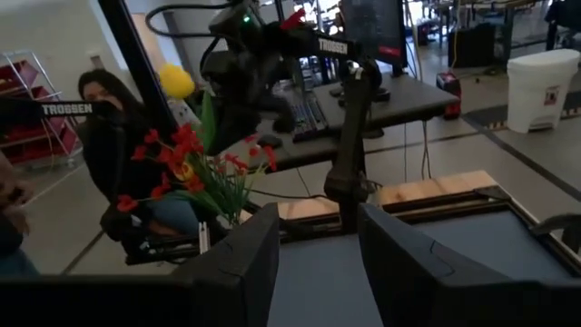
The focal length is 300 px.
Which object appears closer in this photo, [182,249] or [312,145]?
[182,249]

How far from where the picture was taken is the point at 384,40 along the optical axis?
3.352 feet

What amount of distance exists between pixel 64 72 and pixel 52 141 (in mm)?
1017

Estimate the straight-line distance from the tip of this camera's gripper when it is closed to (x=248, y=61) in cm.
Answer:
35.8

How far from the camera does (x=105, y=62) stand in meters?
4.454

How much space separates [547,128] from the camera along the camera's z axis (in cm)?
259.4

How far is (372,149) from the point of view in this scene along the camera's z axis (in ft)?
9.607

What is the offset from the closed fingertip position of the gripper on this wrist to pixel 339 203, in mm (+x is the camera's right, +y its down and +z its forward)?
(105, 77, 623)

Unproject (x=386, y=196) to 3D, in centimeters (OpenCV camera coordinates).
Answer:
(26.4, 8.9, 83.5)

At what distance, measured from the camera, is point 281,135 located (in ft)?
4.095

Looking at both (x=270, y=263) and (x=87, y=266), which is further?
(x=87, y=266)

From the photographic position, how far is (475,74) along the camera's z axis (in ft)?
13.908

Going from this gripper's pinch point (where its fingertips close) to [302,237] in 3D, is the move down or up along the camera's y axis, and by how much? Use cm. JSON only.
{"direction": "down", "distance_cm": 16.9}

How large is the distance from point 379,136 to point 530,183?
1.381 metres

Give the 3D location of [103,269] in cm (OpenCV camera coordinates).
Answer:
(-133.8, 73.2, 205.7)

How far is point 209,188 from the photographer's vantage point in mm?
600

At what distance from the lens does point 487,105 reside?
3.280 metres

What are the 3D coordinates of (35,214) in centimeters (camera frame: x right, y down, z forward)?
(-267.9, 51.6, 303.8)

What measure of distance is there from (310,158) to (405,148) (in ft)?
6.549

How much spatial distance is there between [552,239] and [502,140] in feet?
7.986

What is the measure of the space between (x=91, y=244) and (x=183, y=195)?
2335 millimetres

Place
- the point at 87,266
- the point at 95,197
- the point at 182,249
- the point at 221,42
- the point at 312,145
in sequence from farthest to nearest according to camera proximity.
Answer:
the point at 95,197 > the point at 87,266 > the point at 312,145 > the point at 182,249 > the point at 221,42

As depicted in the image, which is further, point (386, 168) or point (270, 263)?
point (386, 168)

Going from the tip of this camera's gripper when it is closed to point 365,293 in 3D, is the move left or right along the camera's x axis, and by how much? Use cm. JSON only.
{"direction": "right", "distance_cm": 13.4}

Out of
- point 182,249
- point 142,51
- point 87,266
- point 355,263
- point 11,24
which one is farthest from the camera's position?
point 11,24

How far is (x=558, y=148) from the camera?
7.601 feet

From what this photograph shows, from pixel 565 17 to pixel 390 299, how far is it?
212.47 inches
